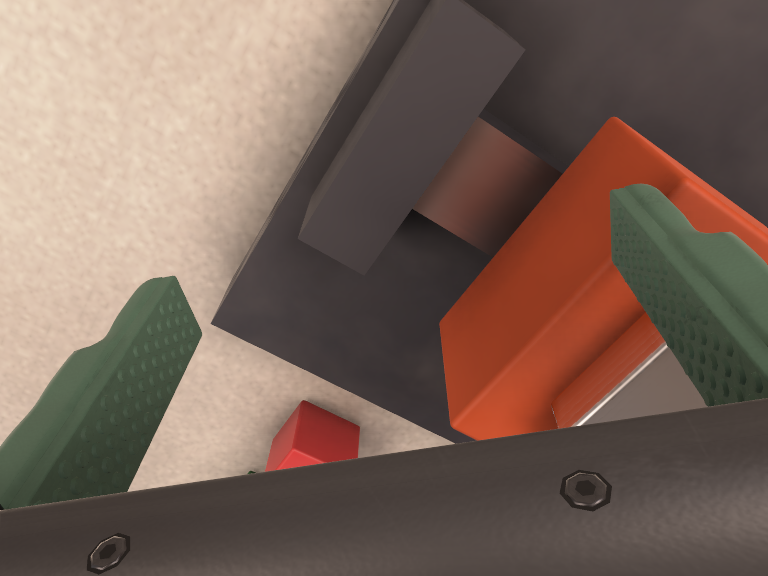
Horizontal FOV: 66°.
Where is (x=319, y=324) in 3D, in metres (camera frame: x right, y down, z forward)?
(-0.033, 0.019, 0.300)

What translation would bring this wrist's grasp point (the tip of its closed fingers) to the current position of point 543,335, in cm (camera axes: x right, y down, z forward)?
(4.4, 1.9, 1.5)

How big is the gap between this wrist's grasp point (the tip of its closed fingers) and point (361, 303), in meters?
0.141

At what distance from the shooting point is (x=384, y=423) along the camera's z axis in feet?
1.301

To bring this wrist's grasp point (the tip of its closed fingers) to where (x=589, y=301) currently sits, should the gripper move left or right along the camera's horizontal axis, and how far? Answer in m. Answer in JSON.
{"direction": "right", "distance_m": 0.055}

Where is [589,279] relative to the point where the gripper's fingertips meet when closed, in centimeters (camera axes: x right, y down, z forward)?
(5.4, 0.3, 0.7)

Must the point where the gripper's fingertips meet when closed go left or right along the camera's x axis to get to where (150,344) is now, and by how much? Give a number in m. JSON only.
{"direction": "left", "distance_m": 0.055}

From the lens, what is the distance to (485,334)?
7.72 inches

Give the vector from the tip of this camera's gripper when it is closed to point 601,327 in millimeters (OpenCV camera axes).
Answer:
(60, 17, 13)

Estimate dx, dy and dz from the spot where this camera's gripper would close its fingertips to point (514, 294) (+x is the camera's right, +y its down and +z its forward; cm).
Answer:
(4.1, 0.8, 3.9)

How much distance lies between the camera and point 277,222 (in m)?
0.271

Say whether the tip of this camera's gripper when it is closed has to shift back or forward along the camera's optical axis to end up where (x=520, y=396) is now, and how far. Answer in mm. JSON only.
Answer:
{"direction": "forward", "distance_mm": 27}

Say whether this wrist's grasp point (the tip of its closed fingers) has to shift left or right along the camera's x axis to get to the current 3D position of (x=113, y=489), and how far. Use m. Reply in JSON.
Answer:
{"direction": "left", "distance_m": 0.054}

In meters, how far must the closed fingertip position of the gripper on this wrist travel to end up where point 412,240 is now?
0.123

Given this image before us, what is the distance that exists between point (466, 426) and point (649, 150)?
0.321 ft

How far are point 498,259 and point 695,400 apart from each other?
82 mm

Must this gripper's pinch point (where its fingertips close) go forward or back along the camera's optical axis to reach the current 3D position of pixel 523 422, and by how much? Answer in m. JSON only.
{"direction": "forward", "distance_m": 0.033}

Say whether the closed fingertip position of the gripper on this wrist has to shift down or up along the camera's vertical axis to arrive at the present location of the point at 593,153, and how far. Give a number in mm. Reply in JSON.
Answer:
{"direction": "up", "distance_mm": 38}

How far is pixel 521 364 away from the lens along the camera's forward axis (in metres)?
0.173

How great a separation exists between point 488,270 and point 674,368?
0.080m
